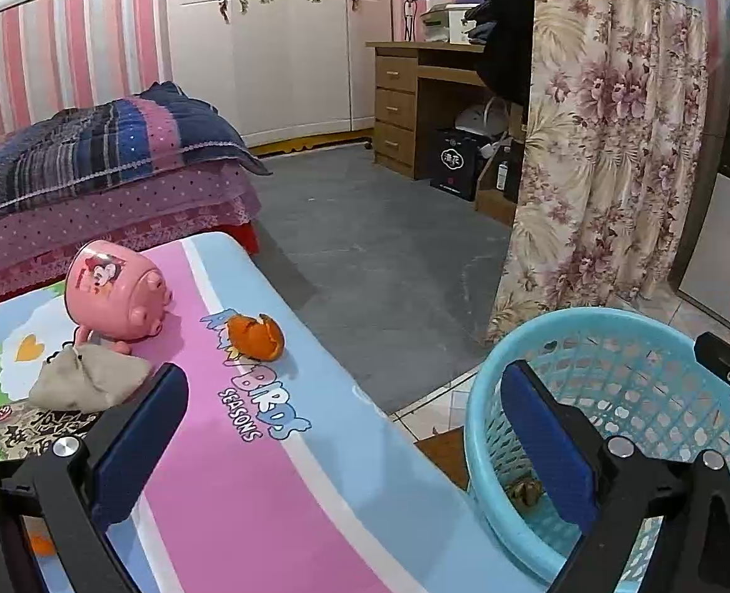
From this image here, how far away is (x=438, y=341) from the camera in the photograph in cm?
101.5

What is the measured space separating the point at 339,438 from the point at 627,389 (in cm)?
28.2

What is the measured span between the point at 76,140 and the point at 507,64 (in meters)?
1.400

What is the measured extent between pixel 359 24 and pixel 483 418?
9.013ft

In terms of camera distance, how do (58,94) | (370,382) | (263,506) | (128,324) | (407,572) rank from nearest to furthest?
(407,572) < (263,506) < (128,324) < (370,382) < (58,94)

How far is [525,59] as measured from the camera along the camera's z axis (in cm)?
100.8

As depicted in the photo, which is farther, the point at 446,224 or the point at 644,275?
the point at 446,224

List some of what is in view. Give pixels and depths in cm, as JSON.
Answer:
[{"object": "crumpled grey wad", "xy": [89, 377], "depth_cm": 21.6}, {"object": "table", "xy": [280, 518], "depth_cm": 18.0}, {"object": "orange peel", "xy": [256, 337], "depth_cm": 25.8}, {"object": "pink piggy bank", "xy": [117, 293], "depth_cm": 24.5}]

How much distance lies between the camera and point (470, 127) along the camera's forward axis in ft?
5.702

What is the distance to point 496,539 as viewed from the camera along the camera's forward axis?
169mm

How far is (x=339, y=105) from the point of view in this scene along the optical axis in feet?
7.990

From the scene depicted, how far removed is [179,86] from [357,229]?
142.8 centimetres

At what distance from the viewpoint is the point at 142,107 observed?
117.5cm

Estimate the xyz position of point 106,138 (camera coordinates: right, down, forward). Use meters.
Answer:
(-0.695, -0.412, 0.806)

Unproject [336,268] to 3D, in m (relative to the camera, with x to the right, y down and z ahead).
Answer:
(-0.095, -0.094, 1.294)

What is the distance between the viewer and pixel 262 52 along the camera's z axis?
196.6 cm

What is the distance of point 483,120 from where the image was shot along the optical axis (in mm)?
1670

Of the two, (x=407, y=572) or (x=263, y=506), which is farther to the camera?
(x=263, y=506)
